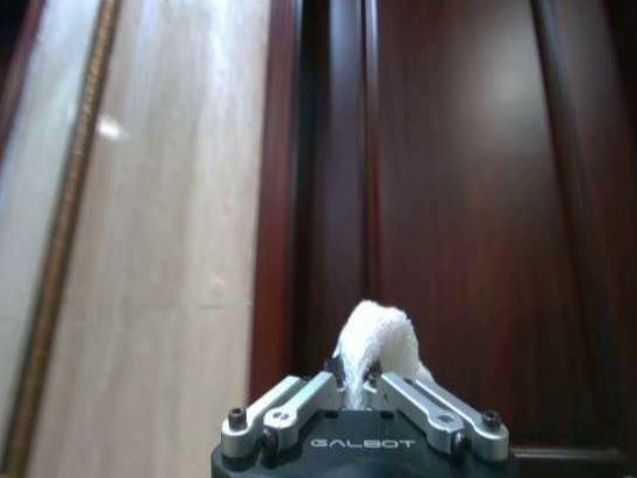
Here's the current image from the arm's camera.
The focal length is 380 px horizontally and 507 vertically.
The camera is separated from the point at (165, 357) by 741 millimeters.
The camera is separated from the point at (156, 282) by 795 millimeters.
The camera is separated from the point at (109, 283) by 825 millimeters.
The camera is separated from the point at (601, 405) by 601 millimeters.
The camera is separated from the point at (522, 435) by 623 millimeters.
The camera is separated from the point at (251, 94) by 857 millimeters.
